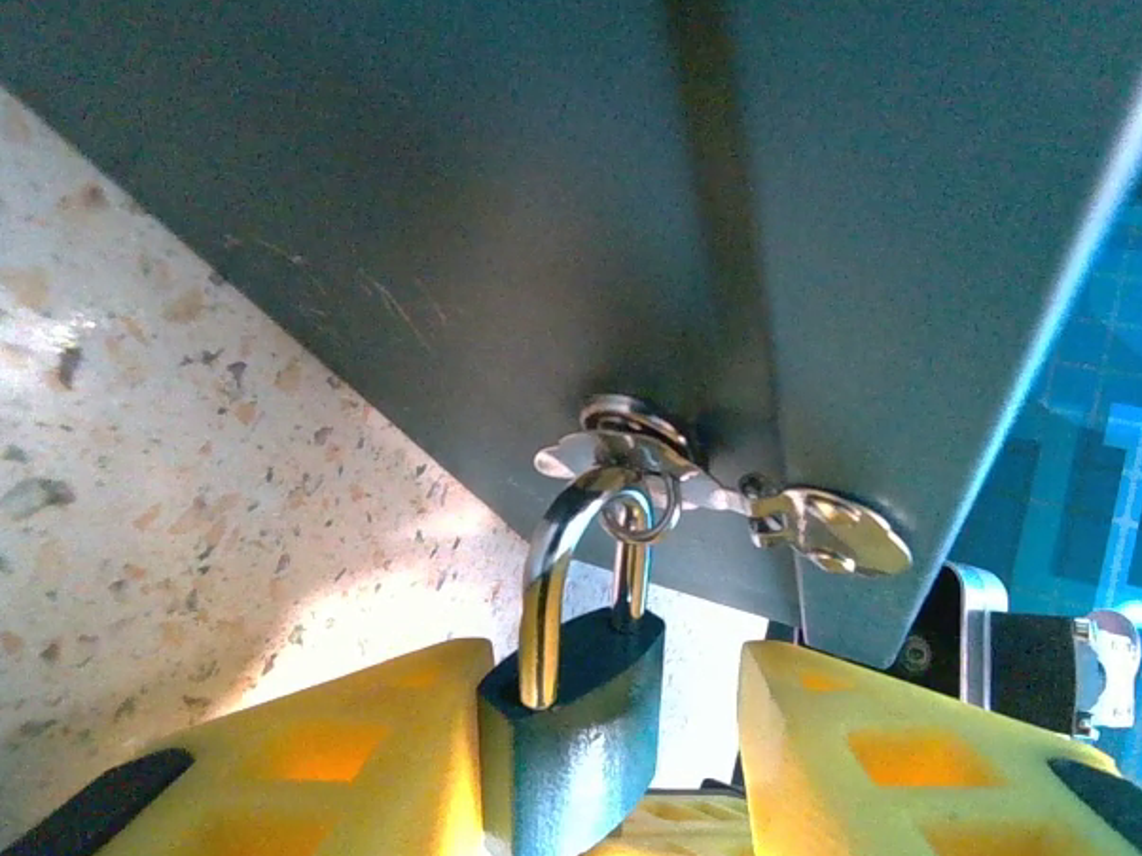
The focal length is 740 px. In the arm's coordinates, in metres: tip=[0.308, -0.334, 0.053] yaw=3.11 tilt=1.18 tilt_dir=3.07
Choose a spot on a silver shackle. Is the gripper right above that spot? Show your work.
Silver shackle: at (599, 487)
Going straight down, the gripper lands at: (354, 587)
Gap right in the picture ≈ -0.004 m
Gap up in the picture ≈ 0.032 m
Picture right, in the arm's axes = (cos(yaw), sin(yaw)) = (cos(3.11), sin(3.11)) = (-1.000, 0.032)
Picture up, in the arm's axes = (-sin(yaw), cos(yaw)) = (-0.032, -1.000)
Move = gap right * picture right + gap up * picture up = -0.004 * (-1.000, 0.032) + 0.032 * (-0.032, -1.000) = (0.003, -0.032) m
New position = tip + move = (0.308, -0.334) + (0.003, -0.032) = (0.311, -0.366) m
Length of the move = sqrt(0.003^2 + (-0.032)^2) = 0.032 m
Lined up (within 0.02 m)? 0.032 >= 0.02, so no
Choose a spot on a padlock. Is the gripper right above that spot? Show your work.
Padlock: at (571, 705)
Going straight down, the gripper lands at: (354, 587)
Gap right in the picture ≈ -0.012 m (measured parallel to the ground, though from here the point appears right of the landing spot)
Gap up in the picture ≈ 0.008 m (measured parallel to the ground, though from here the point appears below the landing spot)
Picture right, in the arm's axes = (cos(yaw), sin(yaw)) = (cos(3.11), sin(3.11)) = (-1.000, 0.032)
Picture up, in the arm's axes = (-sin(yaw), cos(yaw)) = (-0.032, -1.000)
Move = gap right * picture right + gap up * picture up = -0.012 * (-1.000, 0.032) + 0.008 * (-0.032, -1.000) = (0.012, -0.008) m
New position = tip + move = (0.308, -0.334) + (0.012, -0.008) = (0.320, -0.342) m
Length of the move = sqrt(0.012^2 + (-0.008)^2) = 0.014 m
Lined up (within 0.02 m)? 0.014 < 0.02, so yes
